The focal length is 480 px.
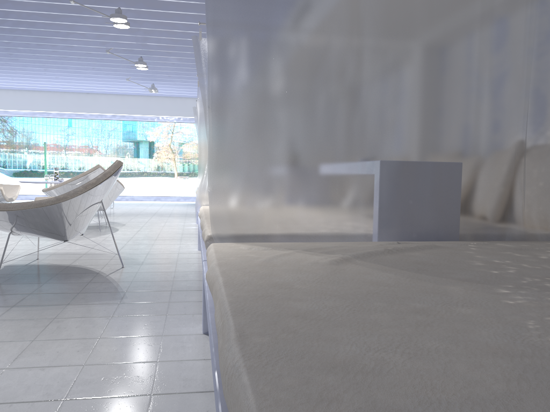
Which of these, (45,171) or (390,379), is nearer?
(390,379)

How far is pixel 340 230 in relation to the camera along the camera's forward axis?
214 centimetres

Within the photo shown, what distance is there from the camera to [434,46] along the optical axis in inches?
85.1

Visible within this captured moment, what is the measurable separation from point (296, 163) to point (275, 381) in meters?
1.49

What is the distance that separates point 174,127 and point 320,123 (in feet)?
37.1

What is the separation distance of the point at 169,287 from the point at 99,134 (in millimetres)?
10815

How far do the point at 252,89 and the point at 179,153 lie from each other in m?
11.2

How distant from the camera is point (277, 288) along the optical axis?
114 centimetres

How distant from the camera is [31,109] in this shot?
34.8ft

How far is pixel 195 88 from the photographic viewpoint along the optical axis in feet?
33.2

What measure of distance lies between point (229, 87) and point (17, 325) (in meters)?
1.38

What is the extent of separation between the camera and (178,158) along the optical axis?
12.9 meters

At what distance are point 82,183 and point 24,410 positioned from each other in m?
4.34

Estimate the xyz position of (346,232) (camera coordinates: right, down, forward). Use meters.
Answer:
(0.32, 0.12, 2.14)

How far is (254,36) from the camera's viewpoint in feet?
6.59

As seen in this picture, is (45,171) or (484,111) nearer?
(484,111)

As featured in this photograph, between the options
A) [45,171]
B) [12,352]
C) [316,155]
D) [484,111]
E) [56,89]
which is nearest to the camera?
[12,352]

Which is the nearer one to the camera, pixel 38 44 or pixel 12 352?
pixel 12 352

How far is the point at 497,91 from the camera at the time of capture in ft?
7.24

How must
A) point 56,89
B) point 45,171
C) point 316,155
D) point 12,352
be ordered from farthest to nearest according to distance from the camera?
point 45,171
point 56,89
point 316,155
point 12,352

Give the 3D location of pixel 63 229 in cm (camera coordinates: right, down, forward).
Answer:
(-136, 15, 306)

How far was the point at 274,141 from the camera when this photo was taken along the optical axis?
2053 millimetres

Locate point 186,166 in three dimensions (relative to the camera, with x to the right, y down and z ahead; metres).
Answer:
(-2.41, -1.09, 12.99)
